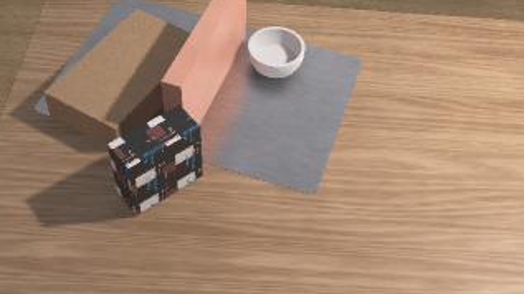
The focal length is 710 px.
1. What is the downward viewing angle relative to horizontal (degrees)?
53°
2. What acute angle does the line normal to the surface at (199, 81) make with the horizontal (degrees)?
0°
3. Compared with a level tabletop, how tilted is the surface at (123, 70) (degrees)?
0°
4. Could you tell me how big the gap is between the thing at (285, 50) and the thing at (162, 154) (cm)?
17 centimetres
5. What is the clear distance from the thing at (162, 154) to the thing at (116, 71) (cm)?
5 centimetres
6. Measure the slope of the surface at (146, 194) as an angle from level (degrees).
90°
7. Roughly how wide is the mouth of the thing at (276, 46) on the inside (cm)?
7 centimetres
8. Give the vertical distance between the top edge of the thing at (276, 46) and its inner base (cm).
3 centimetres
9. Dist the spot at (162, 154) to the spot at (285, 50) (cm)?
31 centimetres
